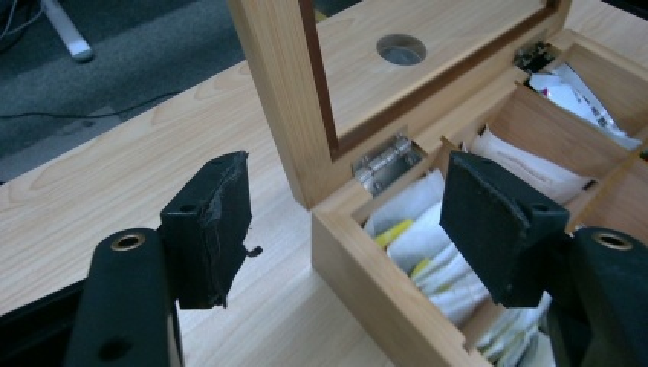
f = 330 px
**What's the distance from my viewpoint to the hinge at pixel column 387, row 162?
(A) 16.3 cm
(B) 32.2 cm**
A

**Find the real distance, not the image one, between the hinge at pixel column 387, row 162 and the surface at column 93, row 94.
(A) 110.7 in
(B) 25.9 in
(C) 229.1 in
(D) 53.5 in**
D

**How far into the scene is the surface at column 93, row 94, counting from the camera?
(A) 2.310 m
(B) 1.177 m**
B

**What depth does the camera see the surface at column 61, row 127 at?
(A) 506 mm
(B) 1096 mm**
B

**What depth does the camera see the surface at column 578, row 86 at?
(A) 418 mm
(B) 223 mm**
B

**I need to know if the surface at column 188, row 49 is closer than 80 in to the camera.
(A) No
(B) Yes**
B

